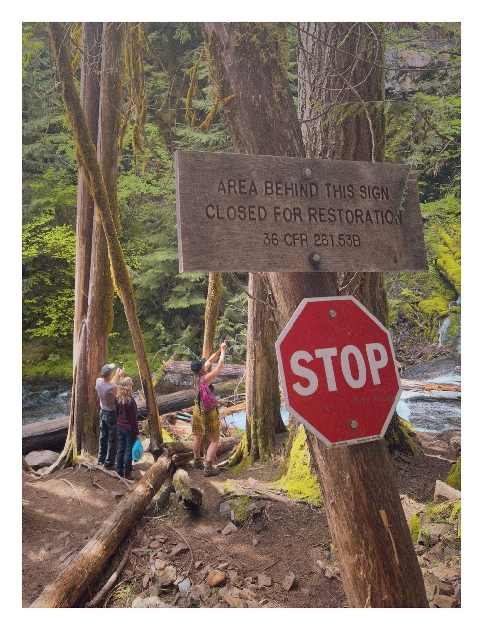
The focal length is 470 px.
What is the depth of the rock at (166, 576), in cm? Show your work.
Endpoints: (174, 566), (160, 587)
True size ≈ 16.6 cm
Size in pixels = sqrt((174 - 160)^2 + (587 - 566)^2) = 25 px
Distance = focal length * true size / size in pixels = 470 * 16.6 / 25 = 312.1 cm
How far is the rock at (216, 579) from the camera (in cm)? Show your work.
Endpoints: (205, 579), (227, 579)
True size ≈ 14.1 cm
Size in pixels = 227 - 205 = 22 px
Distance = focal length * true size / size in pixels = 470 * 14.1 / 22 = 301.2 cm
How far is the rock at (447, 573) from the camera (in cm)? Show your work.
Endpoints: (430, 569), (460, 574)
True size ≈ 18.5 cm
Size in pixels = sqrt((460 - 430)^2 + (574 - 569)^2) = 30 px
Distance = focal length * true size / size in pixels = 470 * 18.5 / 30 = 289.8 cm
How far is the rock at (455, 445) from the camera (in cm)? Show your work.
Endpoints: (457, 435), (457, 456)
True size ≈ 20.5 cm
Size in pixels = 456 - 435 = 21 px
Distance = focal length * true size / size in pixels = 470 * 20.5 / 21 = 458.8 cm
